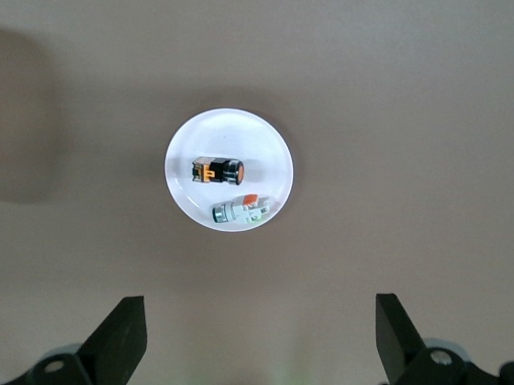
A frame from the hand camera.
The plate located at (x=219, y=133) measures 18 centimetres across.
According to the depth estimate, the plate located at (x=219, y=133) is 56 centimetres from the camera.
